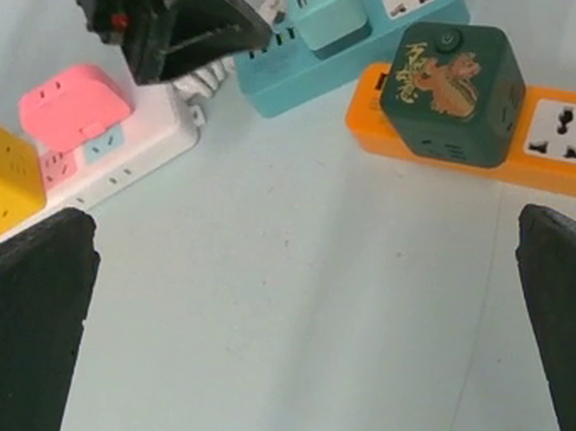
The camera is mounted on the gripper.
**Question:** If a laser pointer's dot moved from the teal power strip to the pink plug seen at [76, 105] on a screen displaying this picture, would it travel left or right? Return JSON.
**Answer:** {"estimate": "left"}

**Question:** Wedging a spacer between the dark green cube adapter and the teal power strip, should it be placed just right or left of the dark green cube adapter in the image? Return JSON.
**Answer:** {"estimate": "left"}

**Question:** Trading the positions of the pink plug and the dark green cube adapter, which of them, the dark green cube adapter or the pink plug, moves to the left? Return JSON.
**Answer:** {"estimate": "the dark green cube adapter"}

